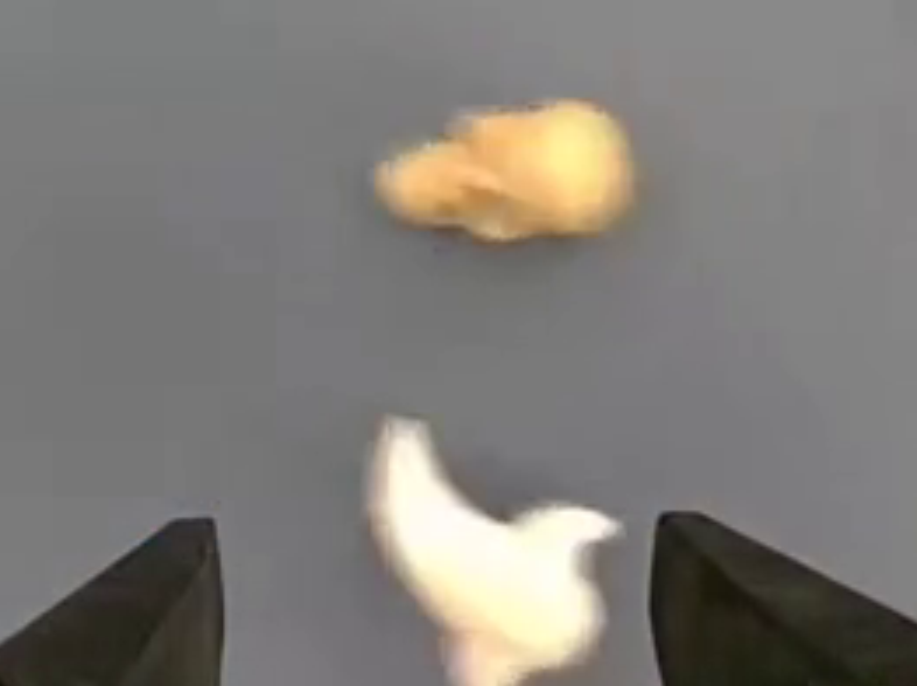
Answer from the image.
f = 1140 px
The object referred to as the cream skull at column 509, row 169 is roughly 1.1 inches long.
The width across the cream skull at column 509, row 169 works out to 0.5 inches.
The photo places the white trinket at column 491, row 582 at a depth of 5.2 inches.
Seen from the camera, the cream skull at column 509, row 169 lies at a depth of 4.7 inches.
